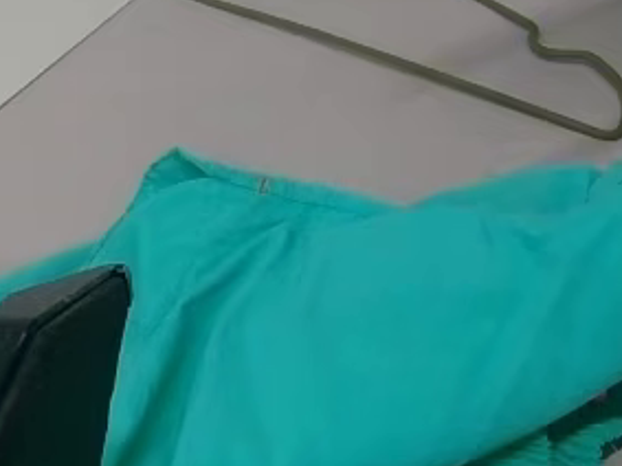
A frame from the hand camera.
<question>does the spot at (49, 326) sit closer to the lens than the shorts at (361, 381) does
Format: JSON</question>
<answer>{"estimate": true}</answer>
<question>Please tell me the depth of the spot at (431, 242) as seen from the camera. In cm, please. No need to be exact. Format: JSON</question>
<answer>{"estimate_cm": 27}</answer>
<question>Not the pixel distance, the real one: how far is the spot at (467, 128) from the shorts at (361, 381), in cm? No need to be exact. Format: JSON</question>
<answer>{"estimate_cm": 16}</answer>
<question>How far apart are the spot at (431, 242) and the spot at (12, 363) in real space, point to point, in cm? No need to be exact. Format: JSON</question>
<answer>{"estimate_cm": 20}</answer>
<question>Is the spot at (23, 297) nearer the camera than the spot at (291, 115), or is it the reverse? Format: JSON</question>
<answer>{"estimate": "spot at (23, 297)"}</answer>
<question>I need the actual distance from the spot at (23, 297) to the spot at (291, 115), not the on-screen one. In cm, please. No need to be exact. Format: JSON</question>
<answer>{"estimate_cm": 31}</answer>
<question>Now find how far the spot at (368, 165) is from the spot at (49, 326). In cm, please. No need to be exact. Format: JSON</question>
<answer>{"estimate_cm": 28}</answer>
